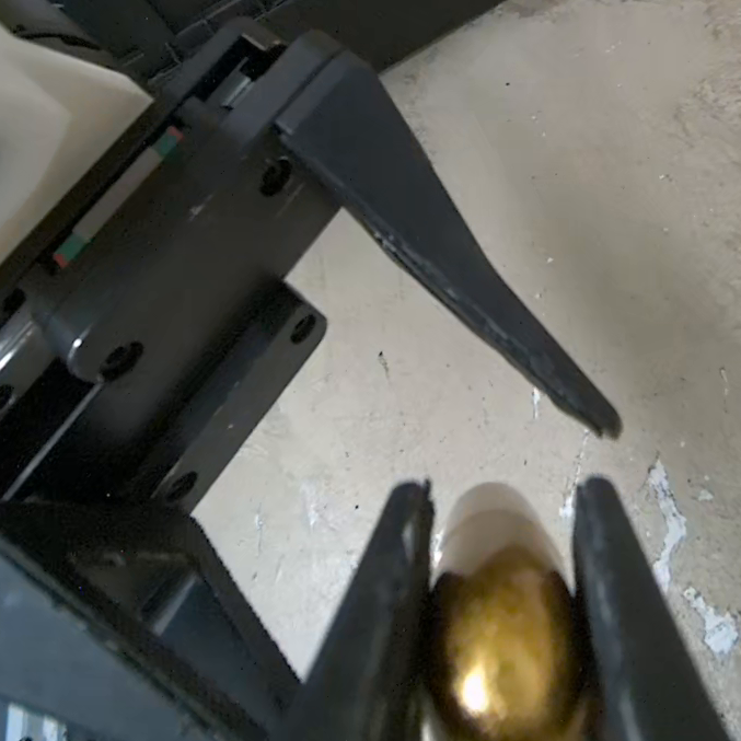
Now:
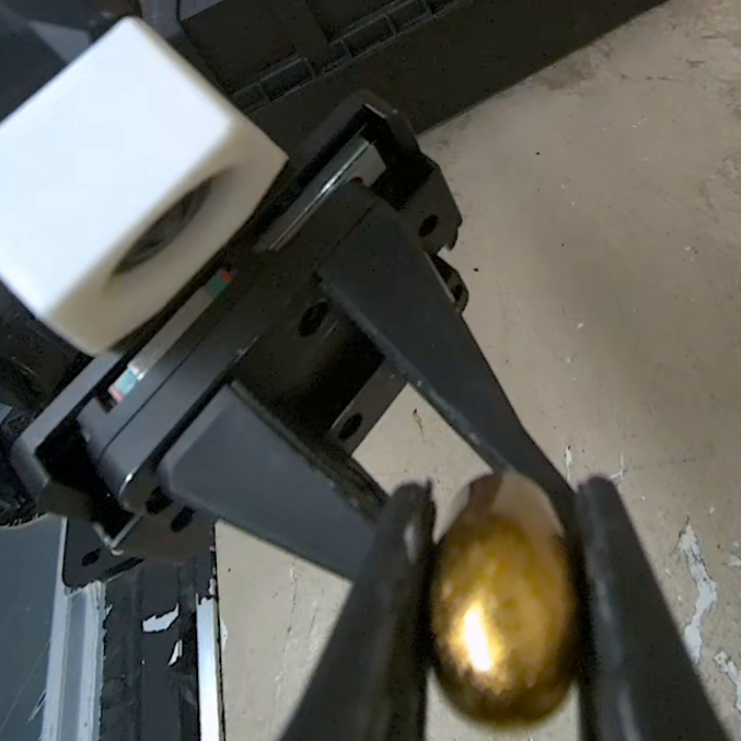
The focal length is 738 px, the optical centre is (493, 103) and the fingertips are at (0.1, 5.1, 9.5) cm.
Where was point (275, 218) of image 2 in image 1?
[130, 169]
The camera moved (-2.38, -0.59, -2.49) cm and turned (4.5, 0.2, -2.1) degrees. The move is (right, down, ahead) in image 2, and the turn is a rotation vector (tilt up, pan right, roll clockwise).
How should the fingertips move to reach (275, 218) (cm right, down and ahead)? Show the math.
In image 1: (130, 169)
Lens distortion: small
Corrected for the turn = (130, 169) rotated by (-4.5, -0.2, 2.1) degrees = (120, 214)
Shift in x = 120 - 275 = -155 px
Pixels from centre = 120 - 493 = -373 px
Depth = (focal length * move right - pixels from centre * move ahead) / shift = (738 * (-2.38) - (-373) * (-2.49)) / (-155) = (-1756.44 - 928.77) / (-155) = -2685.21 / (-155) = 17.3 cm
Right of the camera: about -5.2 cm
Down from the camera: about 2.5 cm
Offset = (right, down, depth) - fingertips = (-5.2, 2.5, 17.3) - (0.1, 5.1, 9.5) = (-5.3, -2.6, 7.8) cm
Between the fingers? no
